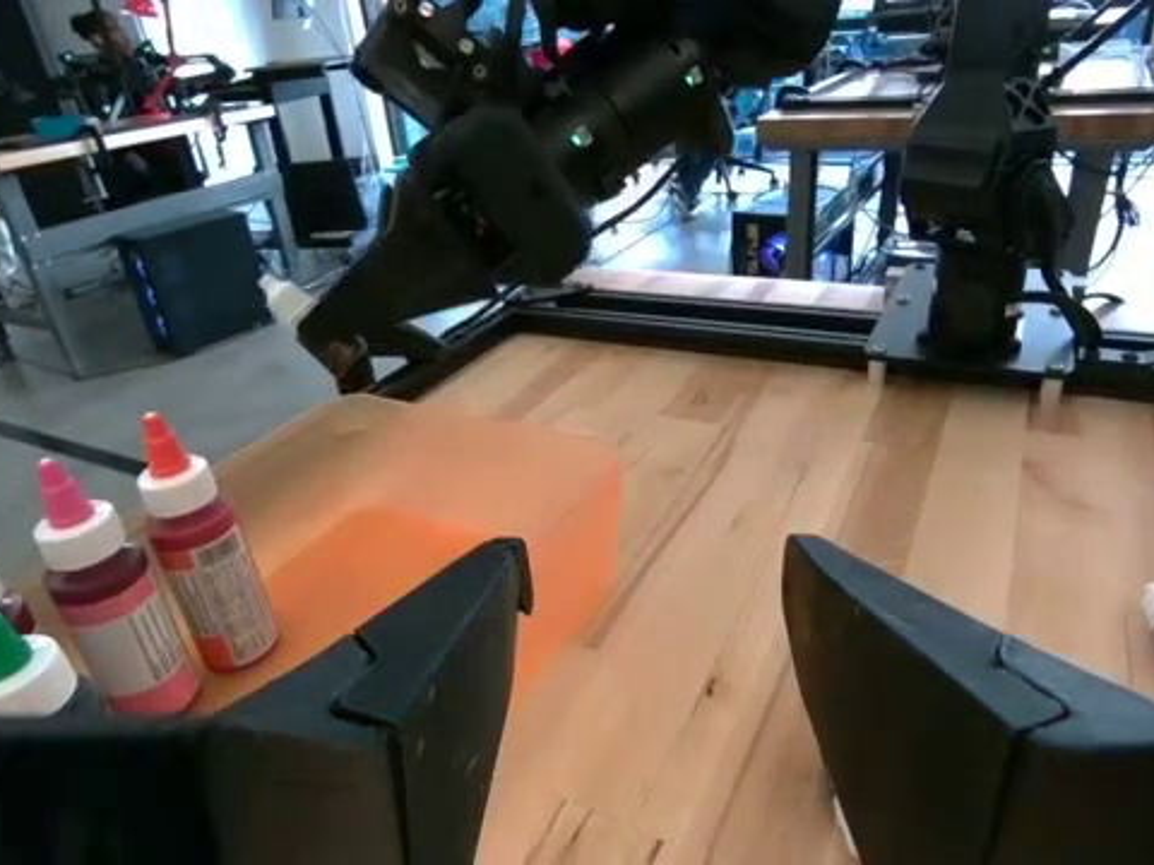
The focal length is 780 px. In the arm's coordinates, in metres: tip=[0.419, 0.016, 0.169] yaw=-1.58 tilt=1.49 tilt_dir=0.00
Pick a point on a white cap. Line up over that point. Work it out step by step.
White cap: pixel (75, 549)
Where the gripper would land: below the picture
Error right in the picture ≈ -0.198 m
Error up in the picture ≈ 0.142 m
Picture right, in the arm's axes = (cos(yaw), sin(yaw)) = (cos(-1.58), sin(-1.58)) = (-0.009, -1.000)
Picture up, in the arm's axes = (-sin(yaw), cos(yaw)) = (1.000, -0.009)
Move = error right · picture right + error up · picture up = -0.198 · (-0.009, -1.000) + 0.142 · (1.000, -0.009) = (0.144, 0.197) m
New position = tip + move = (0.419, 0.016) + (0.144, 0.197) = (0.563, 0.213) m
Distance to move = √(0.144² + 0.197²) = 0.244 m
Lined up to begin with (within 0.02 m)? 0.244 ≥ 0.02, so no
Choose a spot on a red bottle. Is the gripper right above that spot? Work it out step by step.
Red bottle: pixel (198, 539)
Where the gripper would land: below the picture
Error right in the picture ≈ -0.172 m
Error up in the picture ≈ 0.174 m
Picture right, in the arm's axes = (cos(yaw), sin(yaw)) = (cos(-1.58), sin(-1.58)) = (-0.009, -1.000)
Picture up, in the arm's axes = (-sin(yaw), cos(yaw)) = (1.000, -0.009)
Move = error right · picture right + error up · picture up = -0.172 · (-0.009, -1.000) + 0.174 · (1.000, -0.009) = (0.176, 0.170) m
New position = tip + move = (0.419, 0.016) + (0.176, 0.170) = (0.595, 0.186) m
Distance to move = √(0.176² + 0.170²) = 0.245 m
Lined up (within 0.02 m)? 0.245 ≥ 0.02, so no
